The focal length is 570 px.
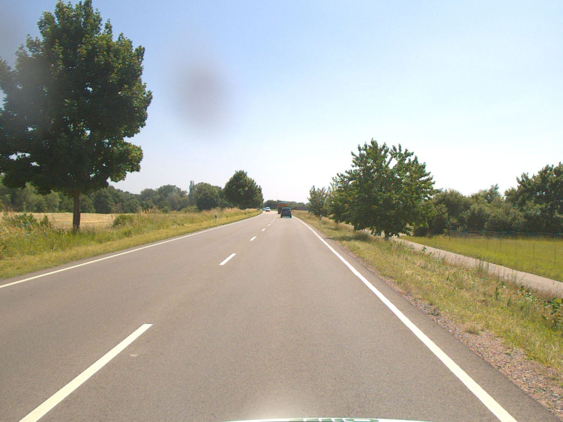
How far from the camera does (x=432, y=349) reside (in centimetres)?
644

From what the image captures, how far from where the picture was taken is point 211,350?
6231 mm

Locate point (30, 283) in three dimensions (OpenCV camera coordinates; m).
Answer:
(-4.91, 1.36, 11.33)

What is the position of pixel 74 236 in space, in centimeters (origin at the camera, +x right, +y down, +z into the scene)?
(-757, 89, 2115)

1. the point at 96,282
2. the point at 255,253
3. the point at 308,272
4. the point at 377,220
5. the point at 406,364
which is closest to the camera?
the point at 406,364

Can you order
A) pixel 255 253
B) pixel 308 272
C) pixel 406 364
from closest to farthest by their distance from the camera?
pixel 406 364 < pixel 308 272 < pixel 255 253

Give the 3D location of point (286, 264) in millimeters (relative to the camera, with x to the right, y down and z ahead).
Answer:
(132, 1395, 15502)

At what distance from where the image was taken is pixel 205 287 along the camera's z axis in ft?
36.0

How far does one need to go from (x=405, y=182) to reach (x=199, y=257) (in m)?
15.6

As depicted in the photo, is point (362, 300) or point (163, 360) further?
point (362, 300)

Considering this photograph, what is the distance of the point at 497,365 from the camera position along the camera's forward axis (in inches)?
220

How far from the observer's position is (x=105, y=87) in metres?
23.3

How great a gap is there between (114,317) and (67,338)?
52.5 inches

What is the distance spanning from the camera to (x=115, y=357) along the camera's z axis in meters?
5.91

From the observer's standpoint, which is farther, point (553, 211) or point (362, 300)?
point (553, 211)

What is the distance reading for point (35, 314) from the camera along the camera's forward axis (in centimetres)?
821

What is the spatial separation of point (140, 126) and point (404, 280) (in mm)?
16891

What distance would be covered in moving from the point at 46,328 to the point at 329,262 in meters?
10.4

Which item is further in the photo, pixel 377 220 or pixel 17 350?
pixel 377 220

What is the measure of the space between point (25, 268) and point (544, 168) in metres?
54.2

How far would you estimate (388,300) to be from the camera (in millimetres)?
9524

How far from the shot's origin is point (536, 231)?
54.5 metres

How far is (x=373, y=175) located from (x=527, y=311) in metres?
23.2
